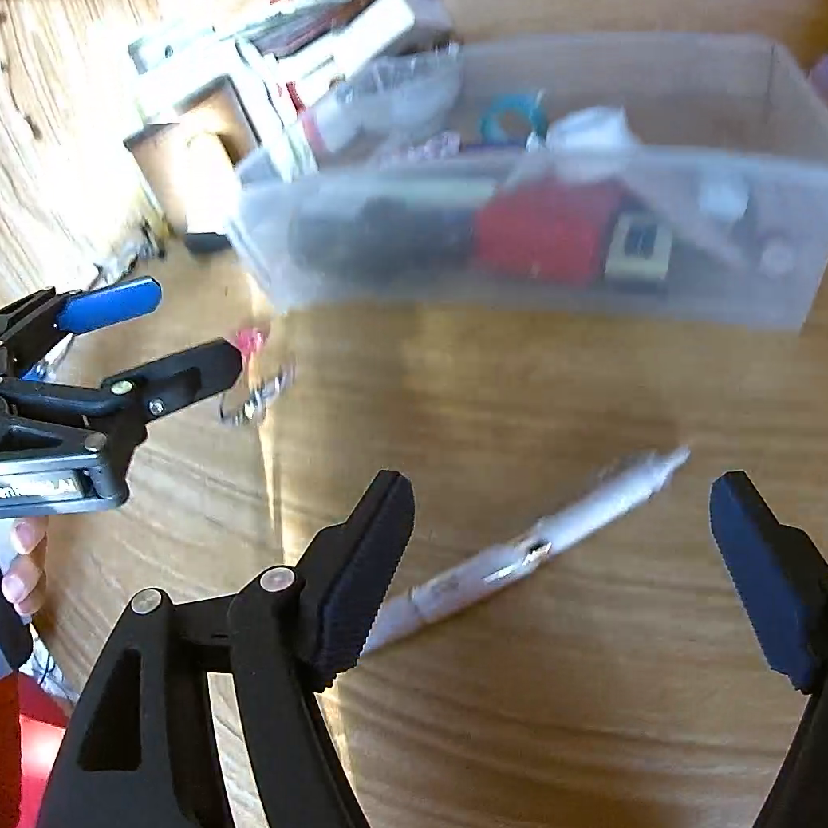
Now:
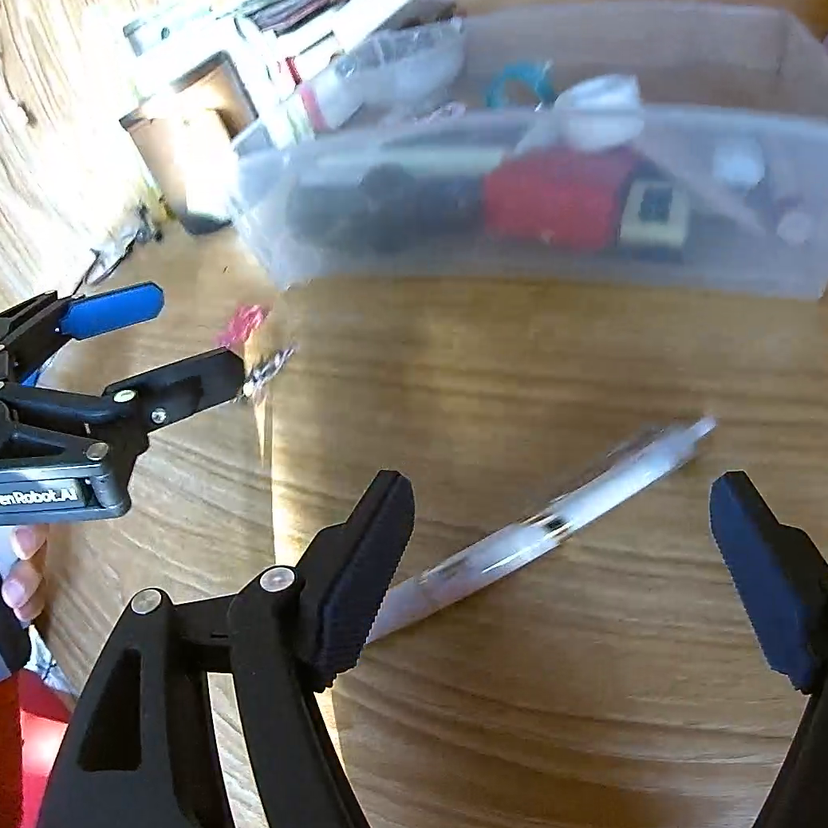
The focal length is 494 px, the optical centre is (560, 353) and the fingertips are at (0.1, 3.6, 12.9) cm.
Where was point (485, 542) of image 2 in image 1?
[478, 558]
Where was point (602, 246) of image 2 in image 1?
[589, 280]
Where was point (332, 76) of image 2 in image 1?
[332, 102]
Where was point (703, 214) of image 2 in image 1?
[688, 248]
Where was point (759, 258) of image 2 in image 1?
[741, 291]
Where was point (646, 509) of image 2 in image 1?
[626, 535]
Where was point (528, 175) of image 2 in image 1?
[519, 208]
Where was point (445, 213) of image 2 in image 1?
[439, 244]
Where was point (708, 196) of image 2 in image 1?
[693, 230]
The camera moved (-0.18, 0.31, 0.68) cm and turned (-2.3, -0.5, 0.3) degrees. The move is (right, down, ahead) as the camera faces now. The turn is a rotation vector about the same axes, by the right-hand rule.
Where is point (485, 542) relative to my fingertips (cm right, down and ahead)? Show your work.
Same point in image 1: (478, 558)
Lens distortion: small
Without the rotation = (478, 558) rotated by (2.3, 0.5, -0.3) degrees = (485, 535)
Shift in y = 535 - 542 = -7 px, too small to triangulate
Estimated depth: about 12.2 cm
Right of the camera: about -2.0 cm
Down from the camera: about 5.0 cm
Offset = (right, down, depth) - fingertips = (-2.0, 5.0, 12.2) - (0.1, 3.6, 12.9) = (-2.1, 1.4, -0.7) cm
If I closed now, would that point be between the fingertips? maybe
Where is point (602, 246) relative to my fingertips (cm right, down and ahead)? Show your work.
Same point in image 1: (589, 280)
Lens distortion: small
Without the rotation = (589, 280) rotated by (2.3, 0.5, -0.3) degrees = (593, 259)
Shift in y = 259 - 246 = 13 px
Pixels from centre = 259 - 353 = -94 px
Depth = (focal length * move down - pixels from centre * move ahead) / shift = (494 * 0.31 - (-94) * 0.68) / 13 = (153.14 - (-63.92)) / 13 = 217.06 / 13 = 16.7 cm
Right of the camera = (x - centre x) * depth / focal length = (602 - 560) * 16.7 / 494 = 1.4 cm
Down from the camera = (y - centre y) * depth / focal length = (246 - 353) * 16.7 / 494 = -3.6 cm
Offset = (right, down, depth) - fingertips = (1.4, -3.6, 16.7) - (0.1, 3.6, 12.9) = (1.3, -7.2, 3.8) cm
If I closed now, would that point be between the fingertips? no
